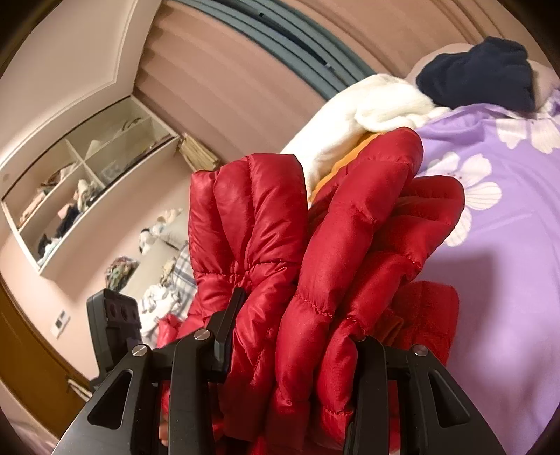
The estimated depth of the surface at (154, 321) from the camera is 894 mm.
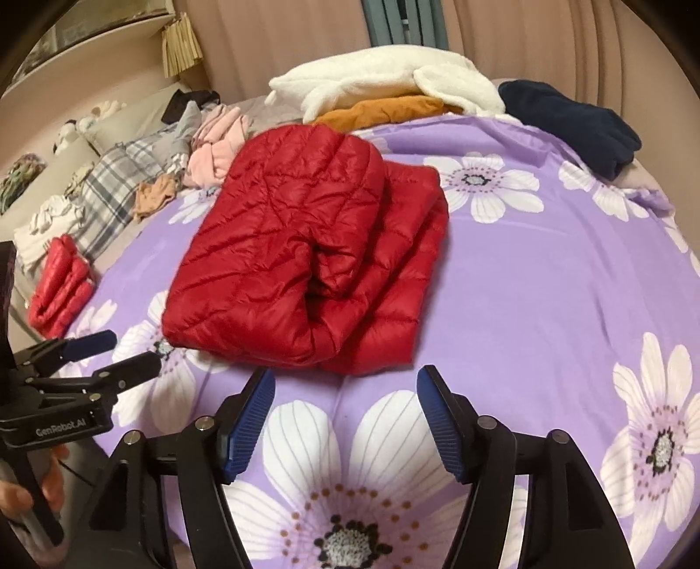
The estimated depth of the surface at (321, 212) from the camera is 189 mm.
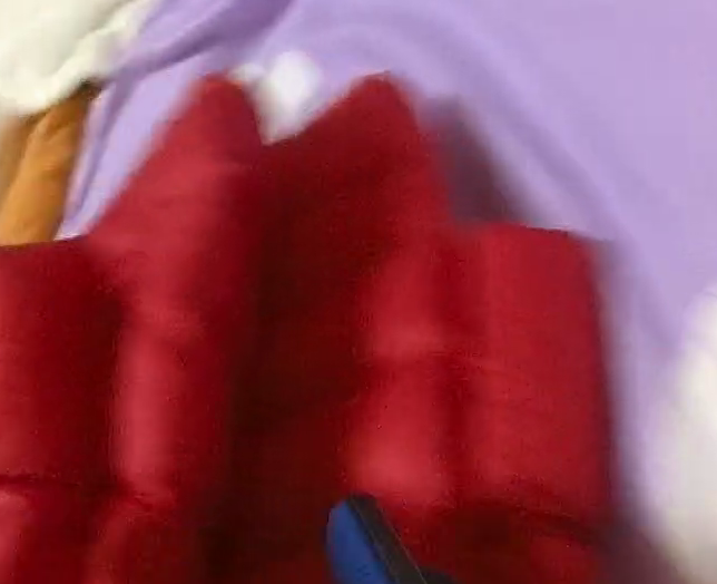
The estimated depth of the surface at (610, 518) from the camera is 160 mm.
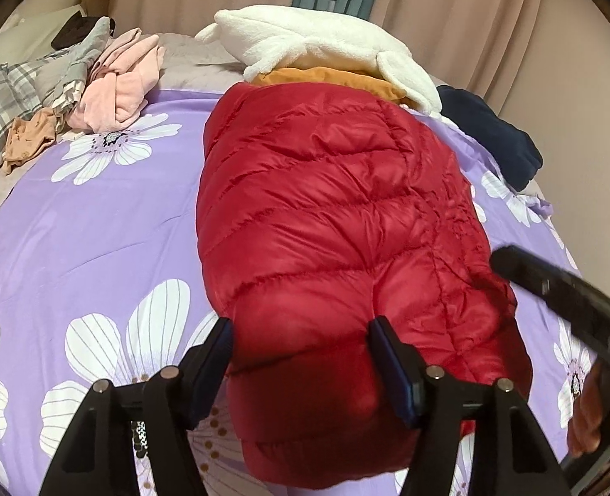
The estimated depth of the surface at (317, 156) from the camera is 137 mm.
